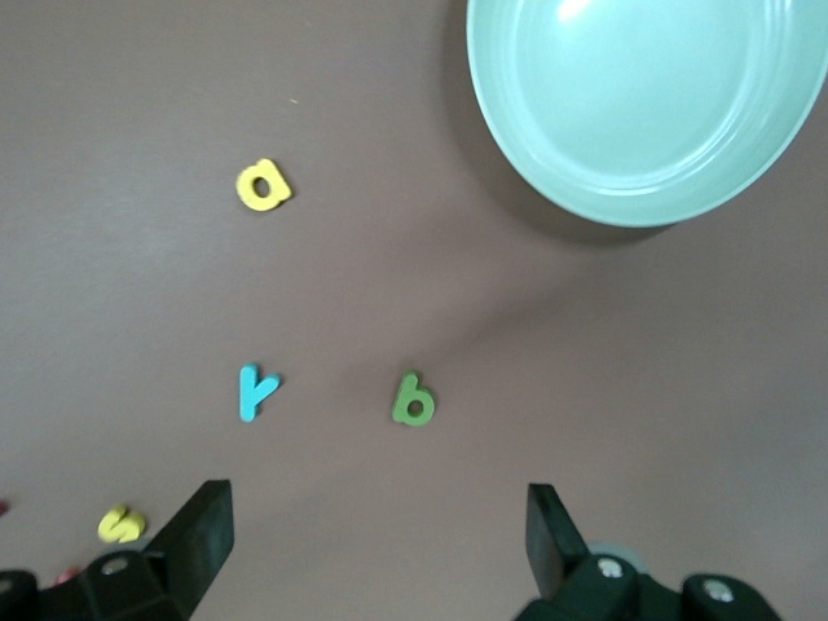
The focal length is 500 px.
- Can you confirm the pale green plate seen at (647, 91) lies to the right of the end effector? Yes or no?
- yes
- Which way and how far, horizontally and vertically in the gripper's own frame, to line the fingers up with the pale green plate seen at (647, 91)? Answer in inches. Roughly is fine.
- Move the gripper 6in to the right and 7in up.
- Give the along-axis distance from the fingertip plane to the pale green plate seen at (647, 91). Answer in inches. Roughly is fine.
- Around 5in to go.
